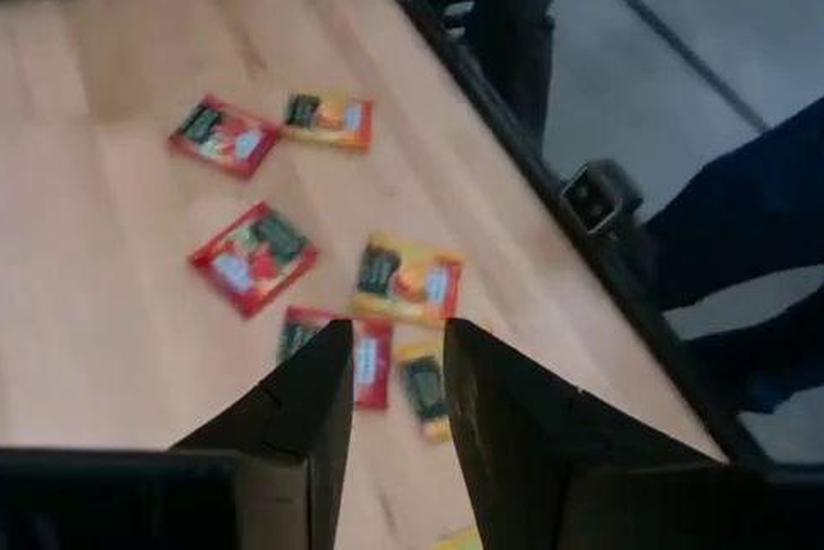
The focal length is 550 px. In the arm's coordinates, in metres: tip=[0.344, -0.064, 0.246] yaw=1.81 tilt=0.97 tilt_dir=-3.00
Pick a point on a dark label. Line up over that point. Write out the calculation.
Dark label: pixel (381, 261)
Going straight down, the gripper lands at: (297, 534)
Gap right in the picture ~ 0.056 m
Gap up in the picture ~ 0.185 m
Picture right, in the arm's axes = (cos(yaw), sin(yaw)) = (cos(1.81), sin(1.81)) = (-0.237, 0.972)
Picture up, in the arm's axes = (-sin(yaw), cos(yaw)) = (-0.972, -0.237)
Move = gap right * picture right + gap up * picture up = 0.056 * (-0.237, 0.972) + 0.185 * (-0.972, -0.237) = (-0.193, 0.011) m
Goal = tip + move = (0.344, -0.064) + (-0.193, 0.011) = (0.151, -0.053) m
Distance to move = sqrt((-0.193)**2 + 0.011**2) = 0.193 m
Lined up before the move (within 0.02 m)? 0.193 >= 0.02, so no
